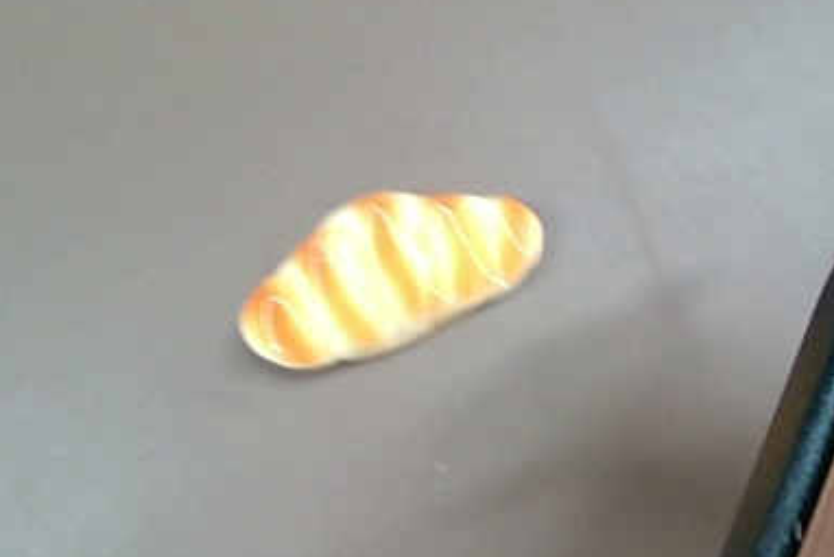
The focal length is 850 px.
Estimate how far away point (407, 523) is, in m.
0.38
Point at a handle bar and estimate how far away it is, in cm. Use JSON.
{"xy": [791, 486], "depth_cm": 12.4}
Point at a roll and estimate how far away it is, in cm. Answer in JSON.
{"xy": [389, 276], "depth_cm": 35.8}
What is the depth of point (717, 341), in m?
0.39
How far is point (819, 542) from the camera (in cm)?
18.5
